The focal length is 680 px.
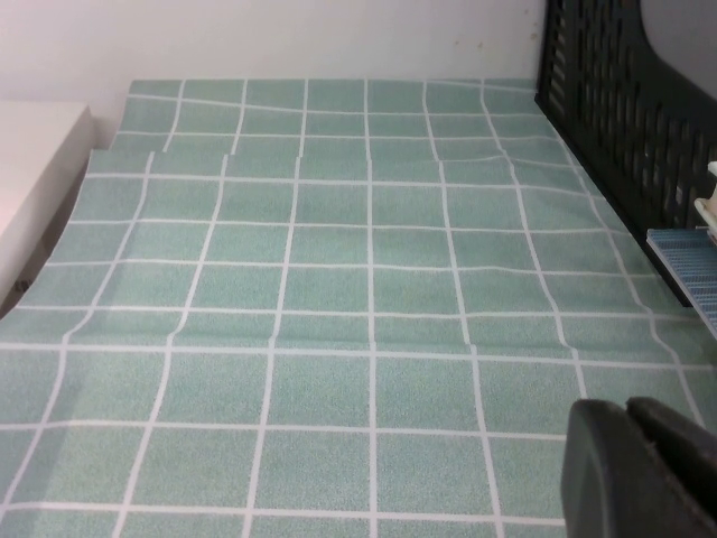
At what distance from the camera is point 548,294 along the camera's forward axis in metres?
0.387

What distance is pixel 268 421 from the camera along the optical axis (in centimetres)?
31.5

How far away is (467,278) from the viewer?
39.8 centimetres

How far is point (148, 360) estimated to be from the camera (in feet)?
1.125

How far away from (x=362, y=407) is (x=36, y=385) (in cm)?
15.6

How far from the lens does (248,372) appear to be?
0.338 meters

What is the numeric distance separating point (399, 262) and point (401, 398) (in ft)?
0.348

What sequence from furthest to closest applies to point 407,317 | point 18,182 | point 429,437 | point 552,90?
point 552,90 → point 18,182 → point 407,317 → point 429,437

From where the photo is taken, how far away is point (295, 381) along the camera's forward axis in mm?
333

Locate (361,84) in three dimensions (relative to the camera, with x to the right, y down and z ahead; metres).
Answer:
(0.000, -0.167, 0.593)

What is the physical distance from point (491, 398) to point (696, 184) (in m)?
0.161

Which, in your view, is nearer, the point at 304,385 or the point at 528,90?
the point at 304,385

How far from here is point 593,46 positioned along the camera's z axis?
0.472m

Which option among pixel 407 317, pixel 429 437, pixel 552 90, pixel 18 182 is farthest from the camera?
pixel 552 90

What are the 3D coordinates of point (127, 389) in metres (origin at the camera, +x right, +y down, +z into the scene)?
(-0.112, 0.054, 0.329)

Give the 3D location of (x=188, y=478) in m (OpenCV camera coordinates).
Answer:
(-0.074, 0.086, 0.292)

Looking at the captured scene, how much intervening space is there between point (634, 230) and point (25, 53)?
1.611 feet

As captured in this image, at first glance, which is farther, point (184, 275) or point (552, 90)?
point (552, 90)

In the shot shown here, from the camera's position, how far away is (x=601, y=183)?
476 millimetres

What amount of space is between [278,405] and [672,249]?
199mm

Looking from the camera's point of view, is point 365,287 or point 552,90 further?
point 552,90

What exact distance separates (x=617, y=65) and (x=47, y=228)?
398 mm

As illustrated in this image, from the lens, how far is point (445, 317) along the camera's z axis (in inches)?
14.57
